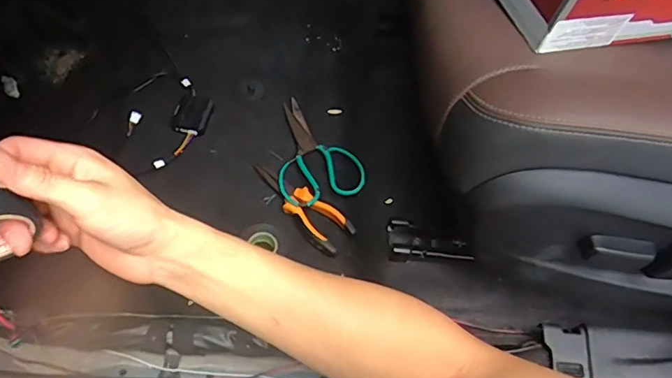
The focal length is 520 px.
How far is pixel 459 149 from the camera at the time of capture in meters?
0.457

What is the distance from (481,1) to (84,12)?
25.69 inches

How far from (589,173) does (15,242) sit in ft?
1.374

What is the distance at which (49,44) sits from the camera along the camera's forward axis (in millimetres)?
830

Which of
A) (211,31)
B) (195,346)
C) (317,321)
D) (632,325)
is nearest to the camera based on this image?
(317,321)

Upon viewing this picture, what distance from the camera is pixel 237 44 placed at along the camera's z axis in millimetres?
867

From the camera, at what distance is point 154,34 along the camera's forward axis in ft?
2.663

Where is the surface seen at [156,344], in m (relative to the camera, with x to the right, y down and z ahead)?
(-0.189, 0.163, 0.544)

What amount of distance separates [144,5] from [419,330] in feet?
2.265

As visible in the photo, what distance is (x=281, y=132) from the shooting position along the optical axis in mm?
793

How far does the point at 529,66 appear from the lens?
0.442 meters

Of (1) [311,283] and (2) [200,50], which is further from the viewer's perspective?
(2) [200,50]

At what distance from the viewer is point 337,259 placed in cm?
66.3

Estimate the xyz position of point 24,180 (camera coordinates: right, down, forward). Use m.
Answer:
(-0.178, -0.005, 0.293)

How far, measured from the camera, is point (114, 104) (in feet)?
2.614

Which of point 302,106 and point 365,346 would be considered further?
point 302,106

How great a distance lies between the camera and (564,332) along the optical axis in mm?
577

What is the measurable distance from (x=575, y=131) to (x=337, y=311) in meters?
0.222

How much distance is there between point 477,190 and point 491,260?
3.74 inches

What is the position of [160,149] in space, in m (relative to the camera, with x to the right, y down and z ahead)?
(-0.252, -0.056, 0.740)

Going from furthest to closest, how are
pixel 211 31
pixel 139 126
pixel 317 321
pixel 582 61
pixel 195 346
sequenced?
pixel 211 31, pixel 139 126, pixel 195 346, pixel 582 61, pixel 317 321

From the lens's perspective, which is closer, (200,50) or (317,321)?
(317,321)

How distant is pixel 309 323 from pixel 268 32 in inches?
25.60
